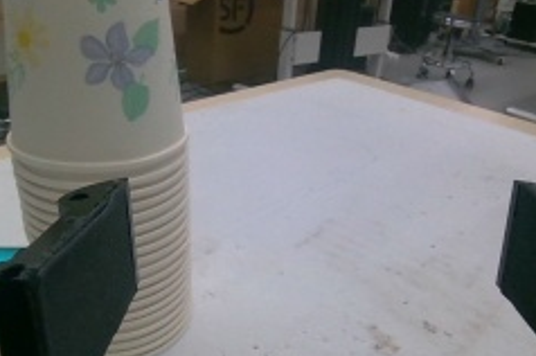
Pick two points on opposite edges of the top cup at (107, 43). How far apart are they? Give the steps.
Real size ≈ 5.6 cm
Edges: (8, 50), (172, 40)
Apparent size = √((172 - 8)² + (50 - 40)²) = 164 px
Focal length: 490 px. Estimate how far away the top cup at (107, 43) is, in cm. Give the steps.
Distance = focal length · real size / apparent size = 490 · 5.6 / 164 = 16.7 cm
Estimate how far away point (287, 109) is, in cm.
56.3
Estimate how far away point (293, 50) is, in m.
2.310
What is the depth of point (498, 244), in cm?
34.3
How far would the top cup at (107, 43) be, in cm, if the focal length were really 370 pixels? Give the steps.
Distance = focal length · real size / apparent size = 370 · 5.6 / 164 = 12.6 cm
